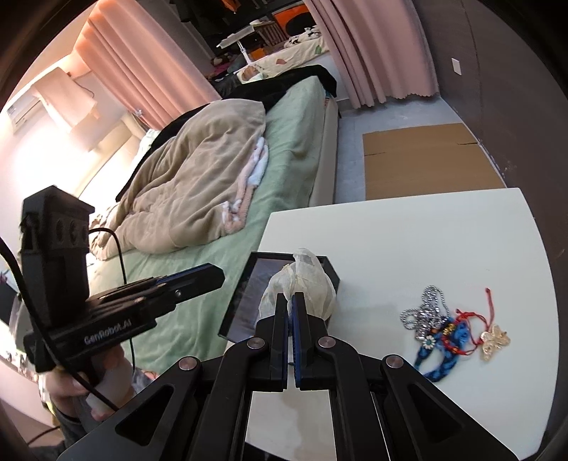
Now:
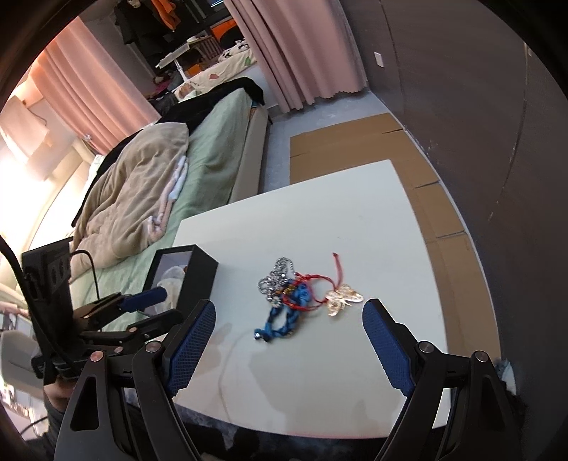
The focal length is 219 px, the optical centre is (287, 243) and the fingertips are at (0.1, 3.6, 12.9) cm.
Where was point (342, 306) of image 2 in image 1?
[494, 349]
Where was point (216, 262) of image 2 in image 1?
[338, 278]
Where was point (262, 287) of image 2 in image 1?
[406, 320]
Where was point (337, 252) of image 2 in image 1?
[488, 287]
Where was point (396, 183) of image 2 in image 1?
[528, 215]
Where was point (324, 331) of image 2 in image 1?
[476, 376]
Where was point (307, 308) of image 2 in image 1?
[466, 352]
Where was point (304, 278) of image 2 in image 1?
[462, 316]
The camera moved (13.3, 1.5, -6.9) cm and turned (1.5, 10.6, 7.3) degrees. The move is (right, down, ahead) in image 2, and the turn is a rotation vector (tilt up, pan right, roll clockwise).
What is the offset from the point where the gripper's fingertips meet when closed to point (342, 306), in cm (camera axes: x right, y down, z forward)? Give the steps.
Match in image 1: (494, 349)
Lens distortion: too large to triangulate
Depth ~ 22.7 cm
Right of the camera ~ 6.0 cm
Down from the camera ~ 6.9 cm
From the fingertips = (right, down, depth) - fingertips = (6.0, 6.9, 22.7) - (0.1, 3.6, 12.9) = (5.9, 3.3, 9.8) cm
Between the fingers? no
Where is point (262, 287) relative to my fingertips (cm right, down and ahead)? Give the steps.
Match in image 1: (406, 320)
Lens distortion: too large to triangulate
Depth ~ 28.6 cm
Right of the camera = (x - centre x) * depth / focal length = (262 - 287) * 28.6 / 219 = -3.3 cm
Down from the camera = (y - centre y) * depth / focal length = (287 - 243) * 28.6 / 219 = 5.7 cm
From the fingertips = (right, down, depth) - fingertips = (-3.3, 5.7, 28.6) - (0.1, 3.6, 12.9) = (-3.4, 2.1, 15.7) cm
Between the fingers? no
